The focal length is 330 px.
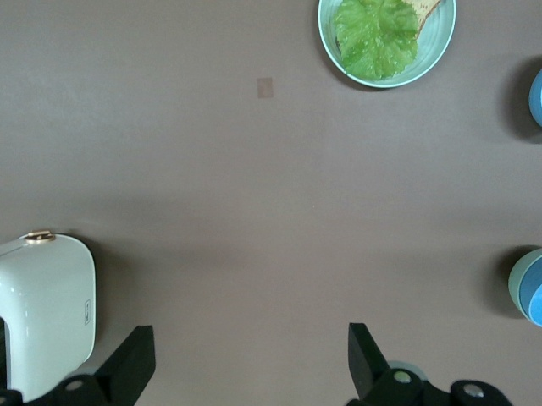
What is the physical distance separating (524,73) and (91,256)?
744 mm

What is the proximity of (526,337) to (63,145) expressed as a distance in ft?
2.78

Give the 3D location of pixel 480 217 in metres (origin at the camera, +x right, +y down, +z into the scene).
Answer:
(0.343, 0.018, 0.539)

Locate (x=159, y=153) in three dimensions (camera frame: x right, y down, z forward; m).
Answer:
(-0.180, -0.084, 0.517)

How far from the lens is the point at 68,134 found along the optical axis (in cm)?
51.1

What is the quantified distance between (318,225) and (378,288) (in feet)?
0.50

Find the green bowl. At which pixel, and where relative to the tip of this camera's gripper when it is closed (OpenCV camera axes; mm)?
(515,282), offset (403, 61, 364)

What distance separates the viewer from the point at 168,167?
521mm

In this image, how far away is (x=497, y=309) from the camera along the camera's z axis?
56.8 cm

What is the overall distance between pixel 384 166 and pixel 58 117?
0.52 m

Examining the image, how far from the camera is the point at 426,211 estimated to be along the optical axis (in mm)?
537

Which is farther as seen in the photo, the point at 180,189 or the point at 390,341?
the point at 390,341

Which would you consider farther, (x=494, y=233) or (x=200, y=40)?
(x=494, y=233)

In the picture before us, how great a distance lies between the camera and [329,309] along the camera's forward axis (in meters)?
0.57

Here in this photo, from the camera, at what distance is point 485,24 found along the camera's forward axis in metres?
0.49

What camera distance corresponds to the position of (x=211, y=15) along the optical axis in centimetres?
48.4

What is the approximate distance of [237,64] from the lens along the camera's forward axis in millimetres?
496

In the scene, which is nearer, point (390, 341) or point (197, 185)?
point (197, 185)

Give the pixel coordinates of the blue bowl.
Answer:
(533, 297)
